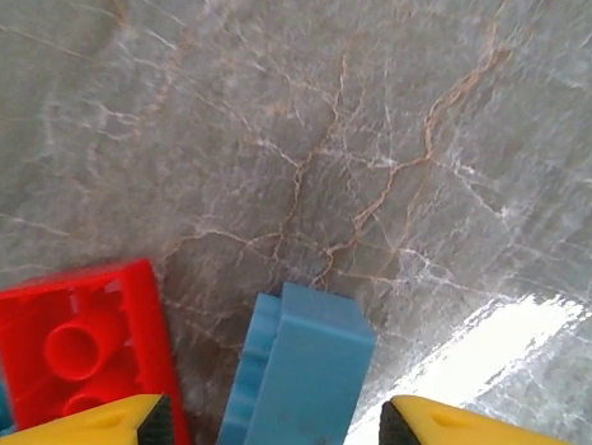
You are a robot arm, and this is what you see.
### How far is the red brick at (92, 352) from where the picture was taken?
10.9 cm

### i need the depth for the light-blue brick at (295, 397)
9.7 cm

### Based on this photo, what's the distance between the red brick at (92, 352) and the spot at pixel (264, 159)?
6.0 cm

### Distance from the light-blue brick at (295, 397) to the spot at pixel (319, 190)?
5.1 cm

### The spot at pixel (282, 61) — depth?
12.1 cm

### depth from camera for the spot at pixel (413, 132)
12.3 cm

